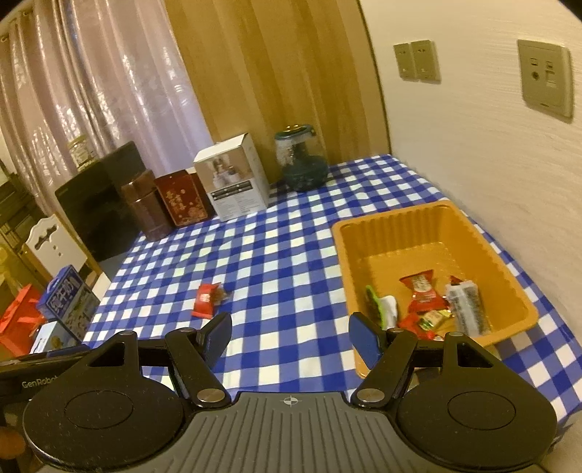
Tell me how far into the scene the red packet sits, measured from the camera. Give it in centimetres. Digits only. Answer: 45.6
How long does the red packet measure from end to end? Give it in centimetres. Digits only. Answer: 6.6
